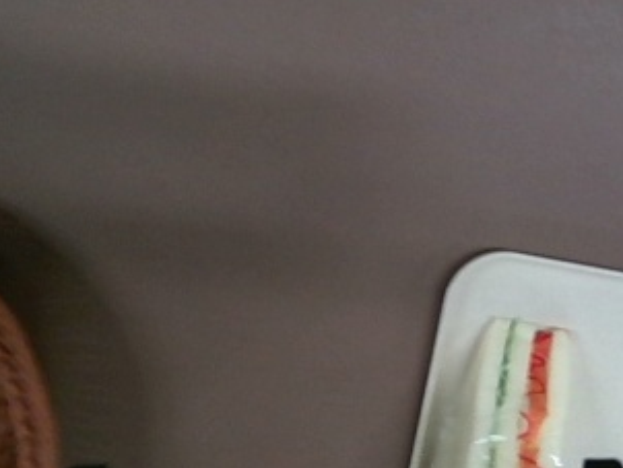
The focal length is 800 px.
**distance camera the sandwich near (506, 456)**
45.2 centimeters

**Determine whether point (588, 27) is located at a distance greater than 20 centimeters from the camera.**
yes

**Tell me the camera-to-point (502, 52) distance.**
42.3 centimeters

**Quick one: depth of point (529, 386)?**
45.3 centimeters

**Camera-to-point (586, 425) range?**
46.6 centimeters

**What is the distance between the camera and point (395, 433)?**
48.6 centimeters

